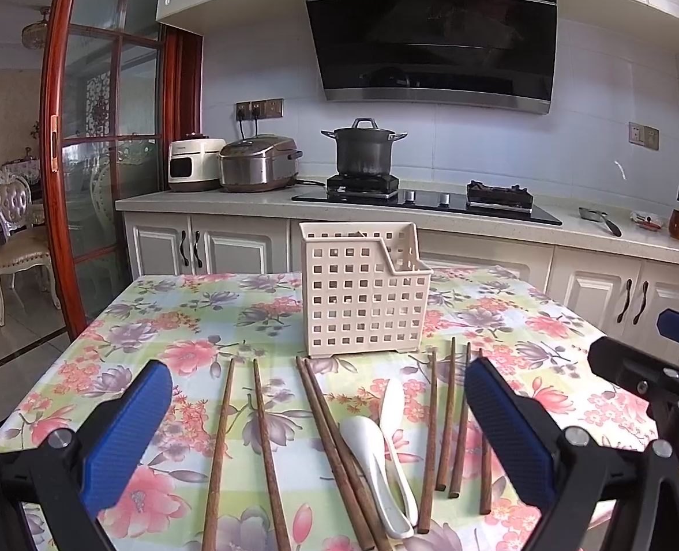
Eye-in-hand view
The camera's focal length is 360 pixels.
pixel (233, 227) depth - 110 cm.
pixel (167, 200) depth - 116 cm.
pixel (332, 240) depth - 37 cm.
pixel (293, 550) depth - 19 cm.
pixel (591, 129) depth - 111 cm.
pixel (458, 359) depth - 42 cm.
